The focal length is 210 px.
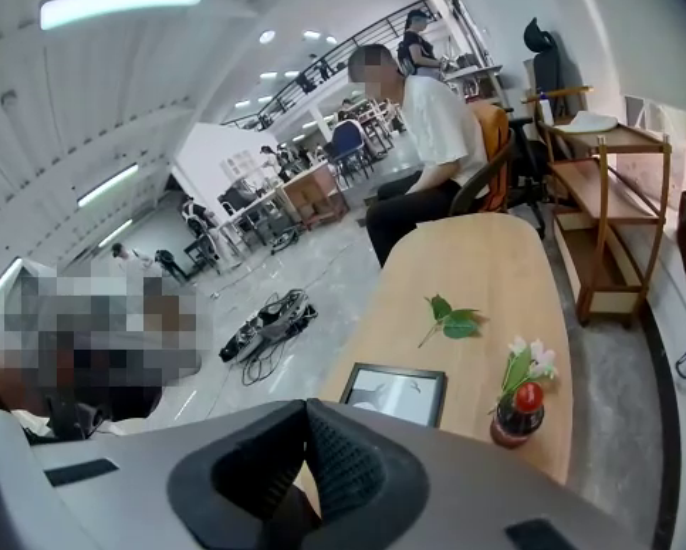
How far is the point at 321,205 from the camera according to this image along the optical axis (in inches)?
121.85

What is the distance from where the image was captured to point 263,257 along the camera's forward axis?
3.389 metres

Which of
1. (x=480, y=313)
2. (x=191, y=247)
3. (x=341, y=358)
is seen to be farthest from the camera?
(x=191, y=247)

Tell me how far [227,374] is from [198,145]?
4.835m

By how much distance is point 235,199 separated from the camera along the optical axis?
4034 mm

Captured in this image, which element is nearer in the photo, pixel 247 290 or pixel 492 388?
pixel 492 388

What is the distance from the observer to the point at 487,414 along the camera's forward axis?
301 mm

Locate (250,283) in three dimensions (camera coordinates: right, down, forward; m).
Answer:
(-1.261, 0.105, 2.776)

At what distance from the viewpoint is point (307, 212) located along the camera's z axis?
10.513ft

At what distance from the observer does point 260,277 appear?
9.017 feet

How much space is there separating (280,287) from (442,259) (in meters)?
1.816

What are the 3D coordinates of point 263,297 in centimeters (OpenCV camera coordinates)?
(-85.9, 24.2, 221.8)

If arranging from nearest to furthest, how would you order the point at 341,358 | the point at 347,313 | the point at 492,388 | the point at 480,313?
the point at 492,388 → the point at 480,313 → the point at 341,358 → the point at 347,313

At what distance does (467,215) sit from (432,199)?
181 millimetres

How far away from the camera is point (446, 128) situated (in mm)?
729

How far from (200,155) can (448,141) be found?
5042 millimetres

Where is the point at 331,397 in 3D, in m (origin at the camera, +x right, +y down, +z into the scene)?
(-0.020, 0.284, 0.457)

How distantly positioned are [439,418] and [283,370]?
113.3 centimetres

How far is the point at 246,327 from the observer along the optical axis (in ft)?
5.281

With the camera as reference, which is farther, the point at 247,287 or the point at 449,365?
the point at 247,287

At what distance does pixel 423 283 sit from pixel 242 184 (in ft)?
15.404

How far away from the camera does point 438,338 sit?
18.45 inches

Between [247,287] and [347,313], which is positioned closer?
[347,313]
